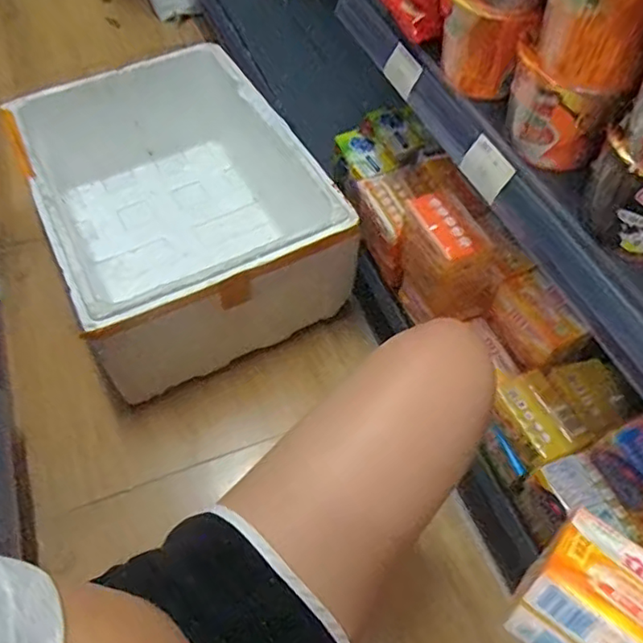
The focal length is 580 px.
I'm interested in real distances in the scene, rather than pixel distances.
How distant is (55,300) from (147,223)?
0.24 metres

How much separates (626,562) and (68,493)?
804mm

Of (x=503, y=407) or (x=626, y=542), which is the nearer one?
(x=626, y=542)

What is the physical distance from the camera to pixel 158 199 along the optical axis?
1.20 meters

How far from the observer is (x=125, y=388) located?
93.0cm

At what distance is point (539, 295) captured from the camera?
0.79 meters

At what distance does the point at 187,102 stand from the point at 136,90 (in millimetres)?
150

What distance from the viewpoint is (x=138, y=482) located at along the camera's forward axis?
0.92 meters

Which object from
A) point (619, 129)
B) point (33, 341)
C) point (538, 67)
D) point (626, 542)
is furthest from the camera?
point (33, 341)

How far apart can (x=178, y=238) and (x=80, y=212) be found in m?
0.23

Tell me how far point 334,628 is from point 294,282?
59.6cm

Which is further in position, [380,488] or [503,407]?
[503,407]

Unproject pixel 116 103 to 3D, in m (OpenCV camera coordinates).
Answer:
(-0.437, -0.463, 1.212)

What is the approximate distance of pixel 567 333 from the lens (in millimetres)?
773

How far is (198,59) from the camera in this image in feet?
4.08

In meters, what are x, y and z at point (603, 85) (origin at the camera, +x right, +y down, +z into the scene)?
(0.254, -0.213, 0.542)

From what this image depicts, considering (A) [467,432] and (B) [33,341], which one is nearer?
(A) [467,432]

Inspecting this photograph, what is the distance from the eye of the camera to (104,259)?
113.0 cm

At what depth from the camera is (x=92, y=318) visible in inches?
30.76

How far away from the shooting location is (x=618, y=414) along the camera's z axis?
0.71m

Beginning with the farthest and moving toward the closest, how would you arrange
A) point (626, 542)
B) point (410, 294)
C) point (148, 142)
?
1. point (148, 142)
2. point (410, 294)
3. point (626, 542)

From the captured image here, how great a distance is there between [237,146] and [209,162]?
0.228 ft

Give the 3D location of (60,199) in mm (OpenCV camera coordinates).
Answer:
(-549, -255, 1190)
